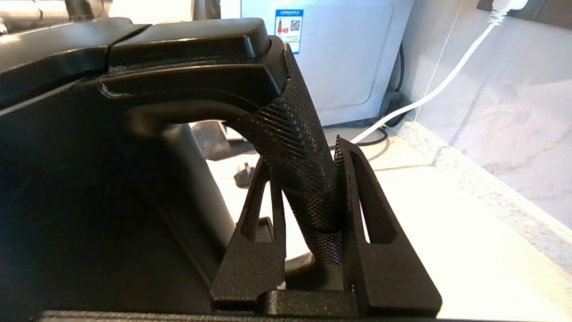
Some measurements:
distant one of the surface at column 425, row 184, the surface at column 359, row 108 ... The surface at column 359, row 108.
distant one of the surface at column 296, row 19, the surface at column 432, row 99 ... The surface at column 432, row 99.
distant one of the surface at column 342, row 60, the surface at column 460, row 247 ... The surface at column 342, row 60.
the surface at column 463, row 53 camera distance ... 49.6 cm.
